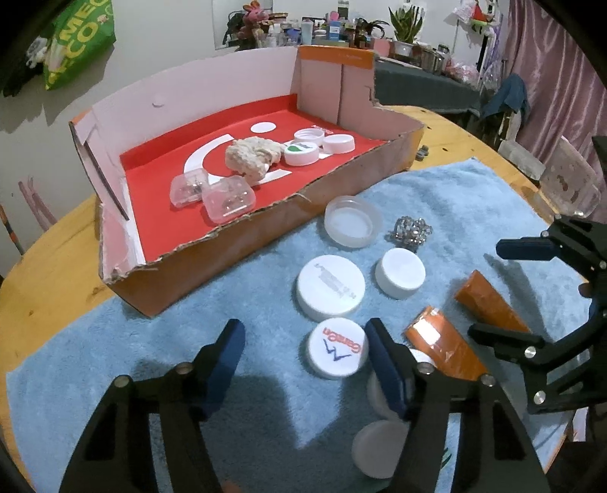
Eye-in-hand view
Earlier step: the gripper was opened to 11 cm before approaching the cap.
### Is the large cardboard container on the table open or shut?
It is open at the top.

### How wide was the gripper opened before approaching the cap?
The gripper was opened to 11 cm.

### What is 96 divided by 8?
96 divided by 8 is 12.

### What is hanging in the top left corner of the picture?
It is a green plastic bag with white lettering on it.

### the point at x=305, y=78 or the box at pixel x=265, y=235 nearer to camera
the box at pixel x=265, y=235

### Is the towel at pixel x=114, y=341 further away from the camera than the point at x=196, y=408? Return a boolean.
true

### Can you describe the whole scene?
A round wooden table is partly covered by a light blue towel, with white caps, a crumpled ball of foil and shiny orange-brown wrapped items lying on it. A cardboard box with a red bottom holds more caps, clear plastic containers and a lumpy off-white object. Black gripper fingers reach in from the bottom, and another black gripper is on the right.

### Give me the range from the camera to the logo cap at pixel x=337, y=353. (Unit: cm)
around 10.4 cm

